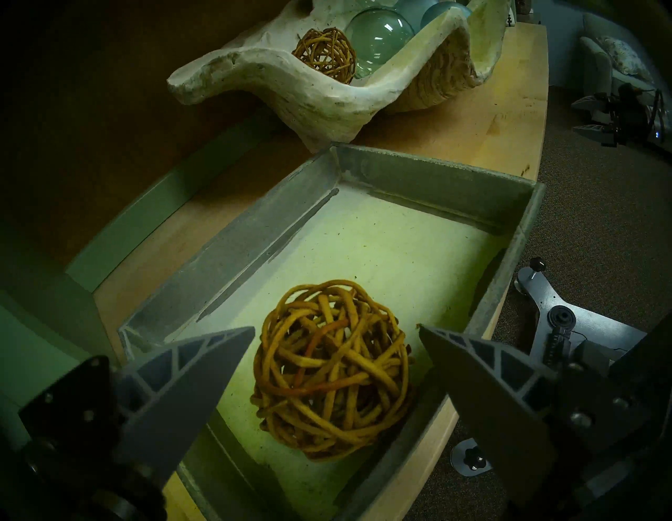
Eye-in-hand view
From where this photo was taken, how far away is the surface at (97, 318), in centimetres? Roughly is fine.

27

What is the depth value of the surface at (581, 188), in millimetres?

1153

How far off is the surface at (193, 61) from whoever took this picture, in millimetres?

244

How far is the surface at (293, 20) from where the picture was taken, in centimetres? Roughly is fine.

34

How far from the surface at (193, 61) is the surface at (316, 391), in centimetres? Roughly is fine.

35

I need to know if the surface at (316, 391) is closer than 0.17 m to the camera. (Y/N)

Y

